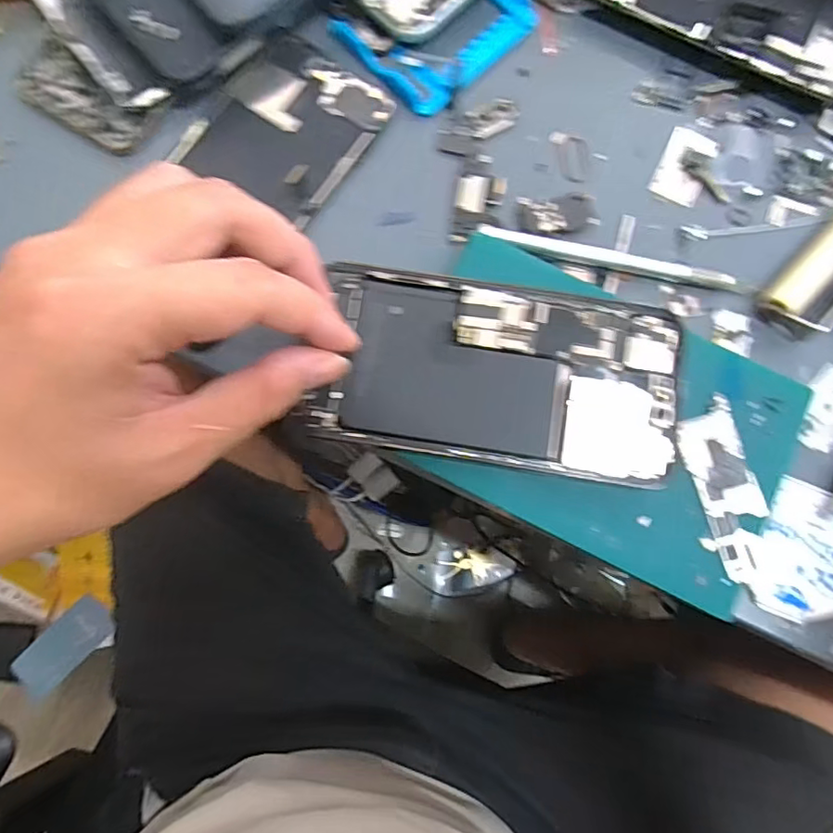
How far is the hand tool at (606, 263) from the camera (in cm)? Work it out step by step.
Opposite edges: (477, 233), (737, 282)
Real span parallel to the image plane ≈ 12.5 cm
Span in pixels = √((737 − 477)² + (282 − 233)²) = 265 px
Focal length ≈ 550 px
Depth = focal length × real span / span in pixels = 550 × 12.5 / 265 = 25.9 cm
